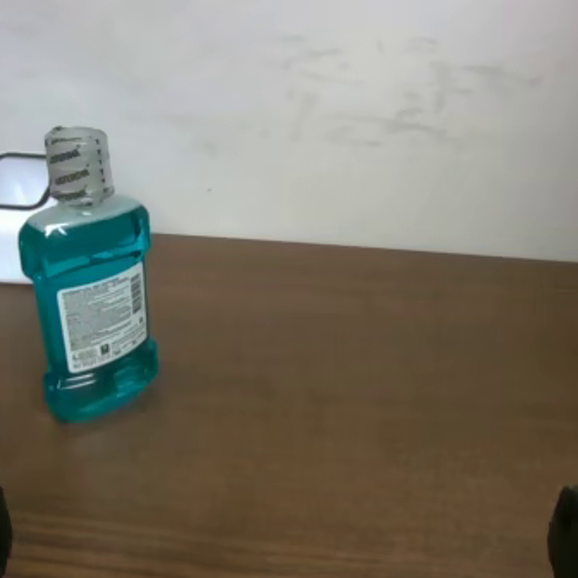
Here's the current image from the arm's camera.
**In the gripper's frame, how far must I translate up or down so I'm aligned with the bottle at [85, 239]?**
down by 0.022m

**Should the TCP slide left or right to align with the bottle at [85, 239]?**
left

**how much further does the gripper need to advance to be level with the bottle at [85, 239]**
about 0.220m

